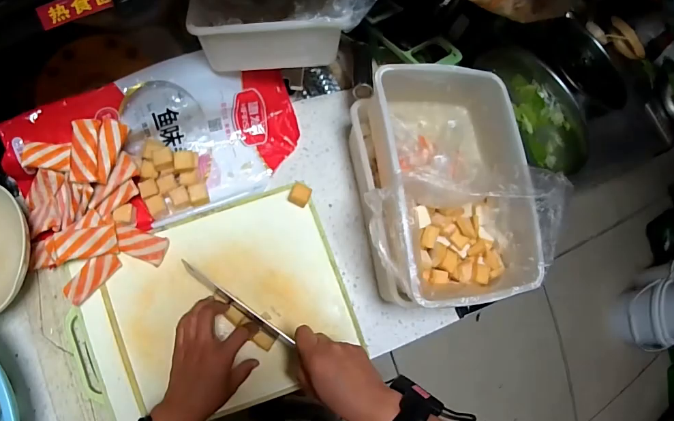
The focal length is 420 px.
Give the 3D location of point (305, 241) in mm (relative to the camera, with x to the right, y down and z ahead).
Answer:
(-42, 42, 566)

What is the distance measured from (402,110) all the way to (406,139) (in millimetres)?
54

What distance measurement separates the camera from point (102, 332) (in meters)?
0.47

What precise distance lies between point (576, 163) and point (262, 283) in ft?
2.26

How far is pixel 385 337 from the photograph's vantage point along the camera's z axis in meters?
0.57

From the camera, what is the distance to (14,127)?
429 mm

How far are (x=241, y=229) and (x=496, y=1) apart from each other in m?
0.47

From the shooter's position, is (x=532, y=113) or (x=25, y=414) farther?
(x=532, y=113)

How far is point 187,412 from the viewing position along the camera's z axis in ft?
1.27

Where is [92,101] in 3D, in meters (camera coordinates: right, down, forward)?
(-0.310, -0.158, 0.475)

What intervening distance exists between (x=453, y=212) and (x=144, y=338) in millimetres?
437

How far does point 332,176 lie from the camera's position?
24.69 inches

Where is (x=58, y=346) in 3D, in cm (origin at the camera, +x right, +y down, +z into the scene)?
(-37.7, 17.8, 46.0)

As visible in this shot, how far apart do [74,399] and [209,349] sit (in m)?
0.23

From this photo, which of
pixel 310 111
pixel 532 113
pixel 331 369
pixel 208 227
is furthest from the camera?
pixel 532 113

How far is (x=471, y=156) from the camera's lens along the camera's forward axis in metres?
0.57

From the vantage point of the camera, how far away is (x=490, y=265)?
54.3 cm

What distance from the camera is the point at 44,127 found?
45.0 centimetres

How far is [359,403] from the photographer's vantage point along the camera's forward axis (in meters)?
0.39

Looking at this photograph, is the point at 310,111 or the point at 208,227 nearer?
the point at 208,227

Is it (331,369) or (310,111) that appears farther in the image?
(310,111)

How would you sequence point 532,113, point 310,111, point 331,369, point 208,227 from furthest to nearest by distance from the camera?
point 532,113, point 310,111, point 208,227, point 331,369

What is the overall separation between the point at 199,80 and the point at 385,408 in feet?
1.54
